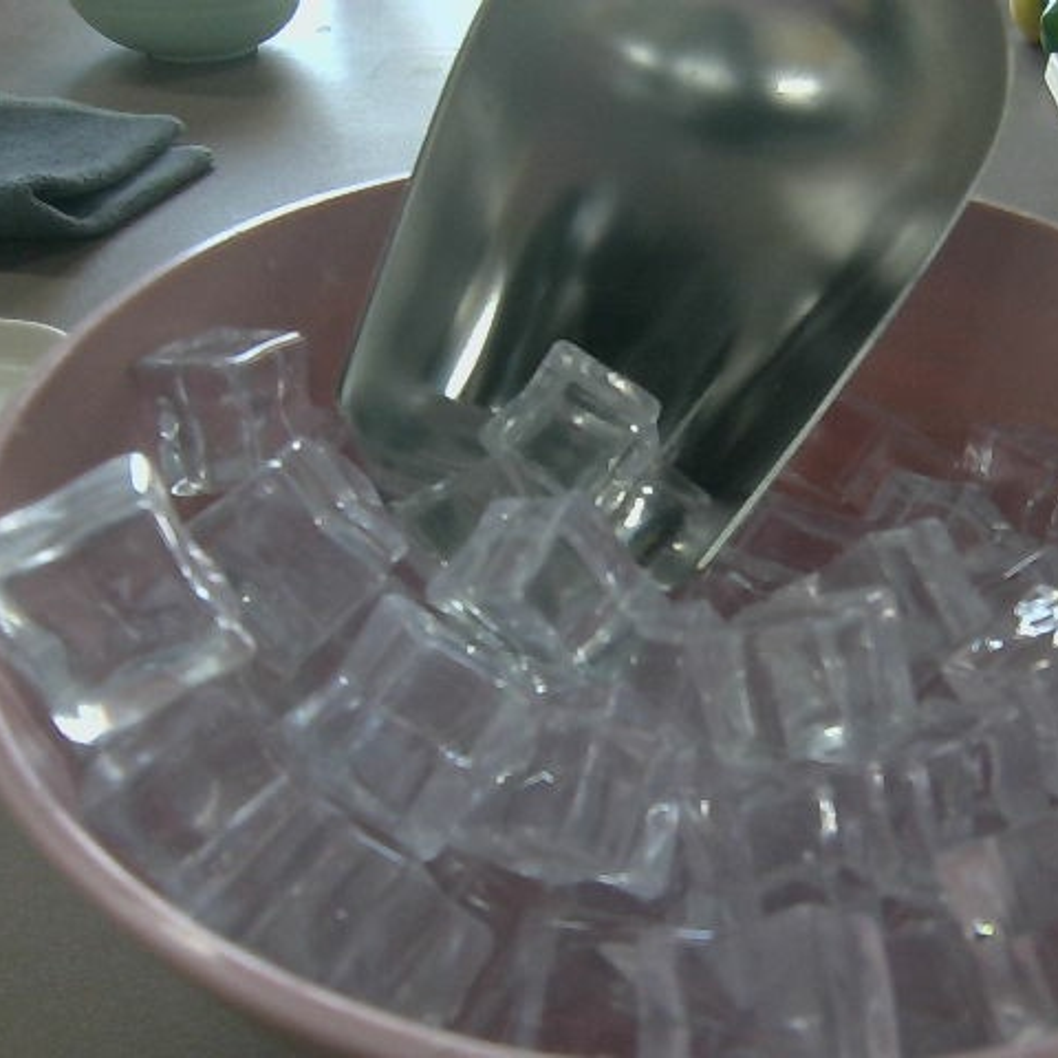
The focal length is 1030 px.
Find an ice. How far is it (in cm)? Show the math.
Position in the image: (102, 605)
Edges: (2, 655), (200, 549)
Span in pixels = √((200 − 2)² + (655 − 549)²) = 225 px
Real span ≈ 2.5 cm
Depth = focal length × real span / span in pixels = 1030 × 2.5 / 225 = 11.4 cm
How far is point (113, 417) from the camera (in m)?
0.164
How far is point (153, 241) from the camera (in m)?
0.392
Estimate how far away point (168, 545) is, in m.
0.126
